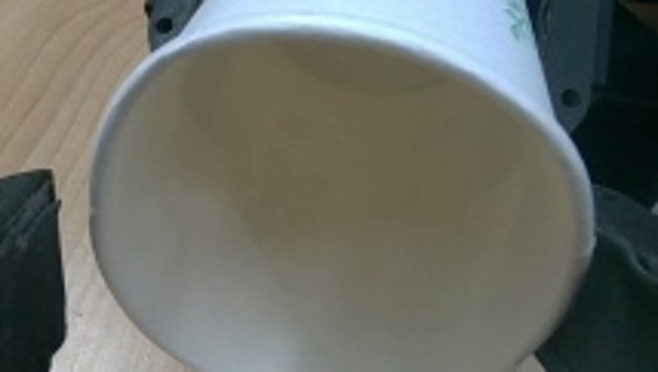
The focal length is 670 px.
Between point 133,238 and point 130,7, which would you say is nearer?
point 133,238

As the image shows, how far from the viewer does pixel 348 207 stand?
4.60 inches

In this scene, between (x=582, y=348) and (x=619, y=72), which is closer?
(x=582, y=348)

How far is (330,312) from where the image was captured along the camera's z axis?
10.8cm

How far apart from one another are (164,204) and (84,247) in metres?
0.129

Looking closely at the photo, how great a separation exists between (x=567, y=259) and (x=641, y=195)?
1.223 feet

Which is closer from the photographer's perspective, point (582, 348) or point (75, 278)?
point (582, 348)

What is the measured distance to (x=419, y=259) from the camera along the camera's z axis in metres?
0.108

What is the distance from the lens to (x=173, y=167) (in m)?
0.102

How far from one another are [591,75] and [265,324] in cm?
6.7

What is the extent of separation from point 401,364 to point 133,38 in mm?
259

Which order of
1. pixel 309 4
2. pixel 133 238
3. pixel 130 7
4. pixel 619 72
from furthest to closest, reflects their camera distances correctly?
pixel 619 72 > pixel 130 7 > pixel 133 238 > pixel 309 4

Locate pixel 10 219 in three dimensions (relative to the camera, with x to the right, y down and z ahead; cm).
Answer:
(-4.0, 0.4, 7.9)

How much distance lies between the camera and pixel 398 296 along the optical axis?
10.7 cm

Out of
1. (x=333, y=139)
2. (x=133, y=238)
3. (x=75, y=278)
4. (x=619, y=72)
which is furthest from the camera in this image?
(x=619, y=72)

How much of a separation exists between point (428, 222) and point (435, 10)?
4.1cm

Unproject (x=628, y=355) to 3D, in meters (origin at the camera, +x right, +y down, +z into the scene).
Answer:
(0.034, 0.019, 0.079)

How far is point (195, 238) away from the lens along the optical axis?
0.342ft

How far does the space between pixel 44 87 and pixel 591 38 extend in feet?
0.755

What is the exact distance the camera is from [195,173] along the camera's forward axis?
0.106 meters

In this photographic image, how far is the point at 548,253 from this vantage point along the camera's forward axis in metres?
0.088

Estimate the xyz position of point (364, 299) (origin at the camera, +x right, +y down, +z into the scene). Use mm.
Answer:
(5, 18, 108)

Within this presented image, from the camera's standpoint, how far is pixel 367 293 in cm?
10.9
